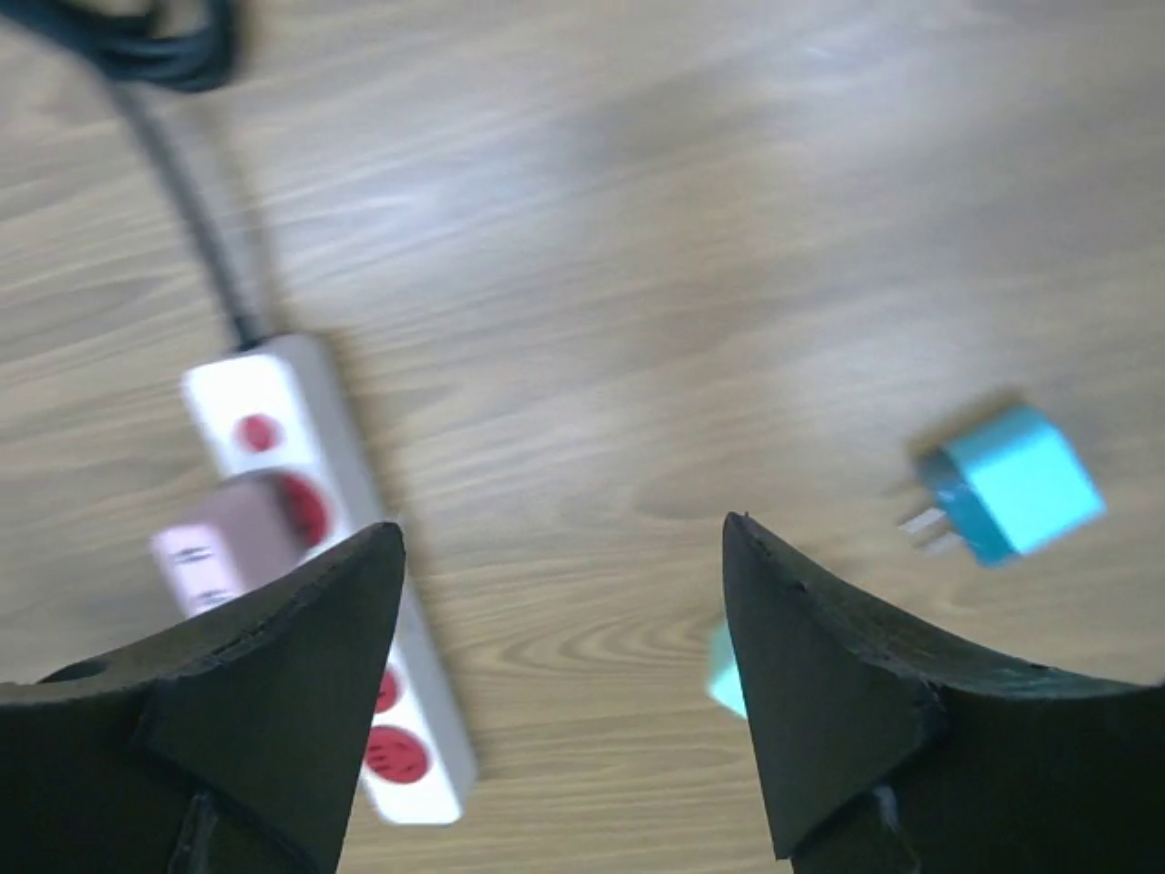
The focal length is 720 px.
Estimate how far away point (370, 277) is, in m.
0.276
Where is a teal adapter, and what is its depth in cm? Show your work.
Pixel: (1009, 483)
Edges: (931, 529), (1073, 452)
Apparent size = √((1073 - 931)² + (529 - 452)²) = 162 px
Physical size ≈ 6.0 cm
Distance = focal length × physical size / apparent size = 720 × 6.0 / 162 = 26.7 cm
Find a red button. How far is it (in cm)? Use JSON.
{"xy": [257, 432], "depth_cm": 28.1}
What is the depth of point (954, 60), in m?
0.218
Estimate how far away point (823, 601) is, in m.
0.096
